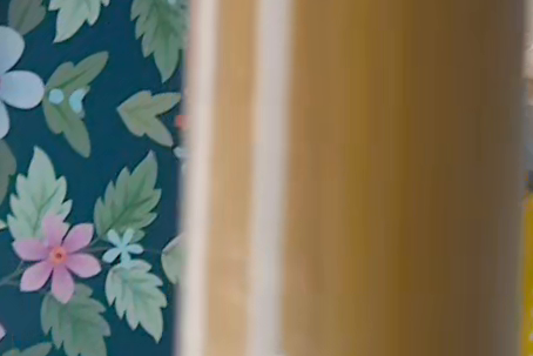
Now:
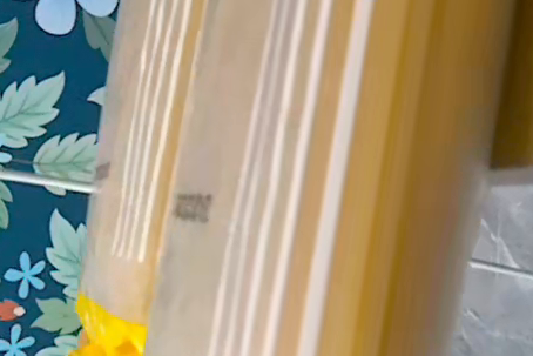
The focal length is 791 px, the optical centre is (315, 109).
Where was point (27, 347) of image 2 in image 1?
hidden
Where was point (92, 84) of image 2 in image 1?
out of view
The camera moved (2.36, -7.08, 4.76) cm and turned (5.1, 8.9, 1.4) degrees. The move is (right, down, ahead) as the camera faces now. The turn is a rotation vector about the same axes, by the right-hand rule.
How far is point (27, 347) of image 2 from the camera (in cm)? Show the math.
Match in image 1: hidden, so can't triangulate
Depth ≈ 61.9 cm
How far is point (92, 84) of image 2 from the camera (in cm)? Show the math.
Match in image 1: out of view, so can't triangulate
Depth ≈ 65.8 cm
